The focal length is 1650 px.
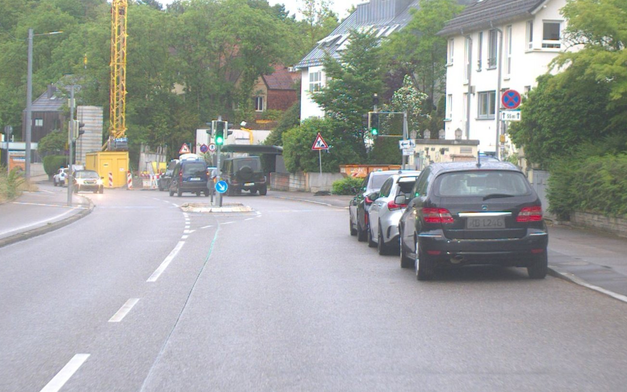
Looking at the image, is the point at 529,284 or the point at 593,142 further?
the point at 593,142

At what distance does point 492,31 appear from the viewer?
7856 centimetres

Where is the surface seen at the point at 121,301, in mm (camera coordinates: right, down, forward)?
(-2241, 1227, 19214)

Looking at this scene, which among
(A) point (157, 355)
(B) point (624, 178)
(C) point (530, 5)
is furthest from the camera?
(C) point (530, 5)

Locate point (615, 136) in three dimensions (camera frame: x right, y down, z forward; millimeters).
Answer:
(6971, -1359, 38152)

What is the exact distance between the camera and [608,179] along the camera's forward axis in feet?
111

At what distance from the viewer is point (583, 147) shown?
3826 cm

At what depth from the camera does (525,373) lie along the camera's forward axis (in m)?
12.5

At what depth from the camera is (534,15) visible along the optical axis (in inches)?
2793

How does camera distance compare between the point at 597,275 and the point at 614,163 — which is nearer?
the point at 597,275

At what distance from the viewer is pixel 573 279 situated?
22.4 metres

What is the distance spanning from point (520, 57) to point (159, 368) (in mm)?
62542

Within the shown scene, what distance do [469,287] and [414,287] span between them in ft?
2.27

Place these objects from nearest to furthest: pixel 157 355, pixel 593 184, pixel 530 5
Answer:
pixel 157 355 → pixel 593 184 → pixel 530 5

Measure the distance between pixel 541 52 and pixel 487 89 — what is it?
834cm

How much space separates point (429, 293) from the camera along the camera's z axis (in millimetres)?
20365

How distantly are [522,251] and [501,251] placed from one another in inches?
11.6

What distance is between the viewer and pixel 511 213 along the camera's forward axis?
21881mm

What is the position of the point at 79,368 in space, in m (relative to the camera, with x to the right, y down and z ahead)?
(-1.84, 1.35, 12.88)

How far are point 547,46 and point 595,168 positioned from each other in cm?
3477

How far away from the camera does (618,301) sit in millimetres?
18949

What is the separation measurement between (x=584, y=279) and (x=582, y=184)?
14.9 meters

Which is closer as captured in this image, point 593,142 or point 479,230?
point 479,230
